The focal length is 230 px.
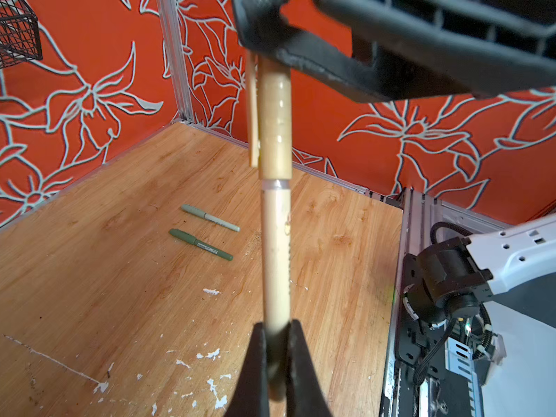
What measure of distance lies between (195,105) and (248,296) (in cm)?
65.2

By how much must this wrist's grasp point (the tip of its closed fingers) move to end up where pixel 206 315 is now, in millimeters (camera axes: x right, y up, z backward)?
(-113, -115, -285)

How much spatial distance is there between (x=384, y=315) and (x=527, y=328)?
24.9 centimetres

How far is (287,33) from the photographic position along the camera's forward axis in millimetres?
65

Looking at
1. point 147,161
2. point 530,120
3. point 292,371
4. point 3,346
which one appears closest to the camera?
point 292,371

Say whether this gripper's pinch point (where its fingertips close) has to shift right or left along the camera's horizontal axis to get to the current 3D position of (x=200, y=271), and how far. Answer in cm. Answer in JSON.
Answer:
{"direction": "left", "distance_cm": 14.0}

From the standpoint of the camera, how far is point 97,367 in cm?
32.2

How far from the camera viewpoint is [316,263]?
1.531 ft

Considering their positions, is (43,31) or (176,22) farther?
(176,22)

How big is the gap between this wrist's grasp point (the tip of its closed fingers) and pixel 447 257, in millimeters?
336

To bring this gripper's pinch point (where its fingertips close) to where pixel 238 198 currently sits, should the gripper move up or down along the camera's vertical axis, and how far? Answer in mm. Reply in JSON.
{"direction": "up", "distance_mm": 70}

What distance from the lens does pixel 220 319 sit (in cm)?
38.0

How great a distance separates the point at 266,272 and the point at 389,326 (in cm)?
40.7

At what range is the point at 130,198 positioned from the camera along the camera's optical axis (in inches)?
20.47

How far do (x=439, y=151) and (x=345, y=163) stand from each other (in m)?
0.221

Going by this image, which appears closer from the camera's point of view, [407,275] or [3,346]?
[3,346]

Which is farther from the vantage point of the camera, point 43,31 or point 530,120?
point 530,120

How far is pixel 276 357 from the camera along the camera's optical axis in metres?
0.087

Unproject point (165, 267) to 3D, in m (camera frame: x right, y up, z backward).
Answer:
(-0.207, -0.101, -0.425)

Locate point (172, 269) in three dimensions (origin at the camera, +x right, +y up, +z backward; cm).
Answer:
(-19.2, -10.4, -42.4)

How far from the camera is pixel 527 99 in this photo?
1.440 feet

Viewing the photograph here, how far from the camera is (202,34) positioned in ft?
2.050

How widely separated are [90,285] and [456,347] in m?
0.614

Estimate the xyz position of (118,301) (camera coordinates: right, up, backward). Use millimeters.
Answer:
(-262, -142, -379)

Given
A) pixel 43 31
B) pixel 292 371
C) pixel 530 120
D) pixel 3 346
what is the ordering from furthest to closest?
1. pixel 530 120
2. pixel 43 31
3. pixel 3 346
4. pixel 292 371

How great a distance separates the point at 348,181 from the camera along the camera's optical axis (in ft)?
2.329

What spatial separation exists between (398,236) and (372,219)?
0.211 ft
